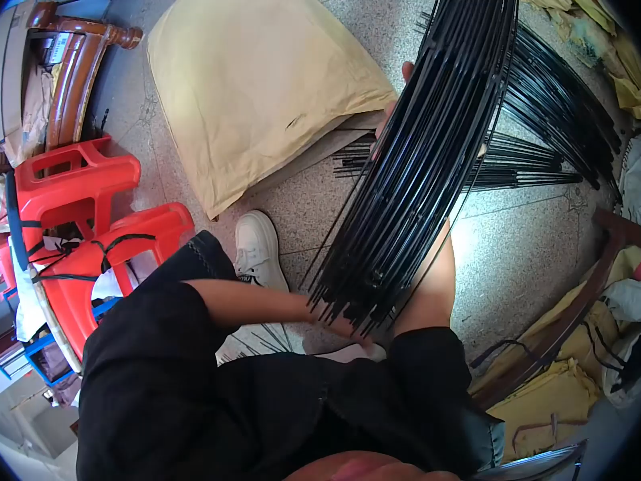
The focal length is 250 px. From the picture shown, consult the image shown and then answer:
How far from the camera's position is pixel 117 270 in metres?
0.684

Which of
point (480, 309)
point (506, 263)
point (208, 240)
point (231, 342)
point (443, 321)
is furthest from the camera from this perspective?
point (231, 342)

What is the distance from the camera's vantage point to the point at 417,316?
27.6 centimetres

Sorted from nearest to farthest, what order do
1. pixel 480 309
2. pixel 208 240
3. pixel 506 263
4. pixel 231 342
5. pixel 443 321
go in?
pixel 443 321 < pixel 208 240 < pixel 506 263 < pixel 480 309 < pixel 231 342

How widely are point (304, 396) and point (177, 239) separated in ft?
1.885

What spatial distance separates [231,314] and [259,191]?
35.0 cm

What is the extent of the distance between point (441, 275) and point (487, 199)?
28.1 cm

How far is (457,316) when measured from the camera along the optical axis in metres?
0.524

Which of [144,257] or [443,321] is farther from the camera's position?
[144,257]

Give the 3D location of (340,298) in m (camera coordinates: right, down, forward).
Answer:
(0.022, 0.064, 0.268)

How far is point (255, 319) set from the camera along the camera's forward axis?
1.028 ft

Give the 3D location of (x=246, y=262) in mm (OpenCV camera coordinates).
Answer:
(-158, 47, 511)

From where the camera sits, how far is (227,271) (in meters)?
0.428

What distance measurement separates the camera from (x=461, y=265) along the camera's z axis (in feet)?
1.599

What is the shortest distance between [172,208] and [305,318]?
0.561 m

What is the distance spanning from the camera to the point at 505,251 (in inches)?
17.62

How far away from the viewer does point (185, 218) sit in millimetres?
651

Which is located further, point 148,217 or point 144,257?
point 144,257

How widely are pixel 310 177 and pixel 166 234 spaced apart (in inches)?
16.22

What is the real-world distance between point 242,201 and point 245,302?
0.344 m

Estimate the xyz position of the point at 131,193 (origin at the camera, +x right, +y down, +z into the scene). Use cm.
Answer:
(-74.1, -18.0, 74.4)

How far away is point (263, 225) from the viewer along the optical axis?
55.0 cm

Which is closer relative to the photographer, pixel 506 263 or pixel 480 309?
pixel 506 263
